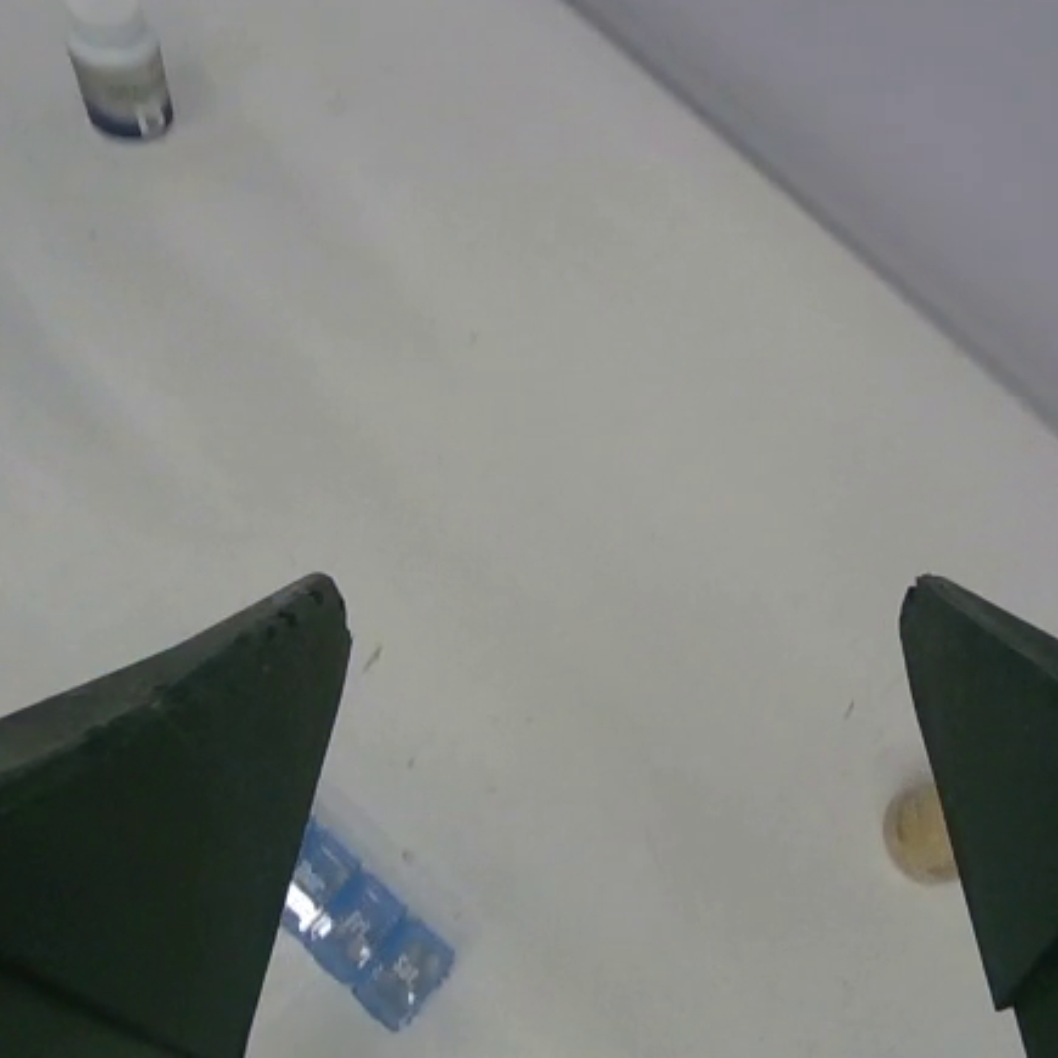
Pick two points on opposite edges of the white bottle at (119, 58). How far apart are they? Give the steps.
Real size ≈ 4.9 cm
Endpoints: (75, 68), (158, 50)
Apparent size = √((158 - 75)² + (68 - 50)²) = 85 px
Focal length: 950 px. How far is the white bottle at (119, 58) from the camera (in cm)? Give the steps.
Distance = focal length × real size / apparent size = 950 × 4.9 / 85 = 54.8 cm
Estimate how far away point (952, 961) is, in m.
0.485
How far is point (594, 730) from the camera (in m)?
0.500
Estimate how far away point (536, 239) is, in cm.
66.2
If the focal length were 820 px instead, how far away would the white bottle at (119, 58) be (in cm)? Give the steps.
Distance = focal length × real size / apparent size = 820 × 4.9 / 85 = 47.3 cm
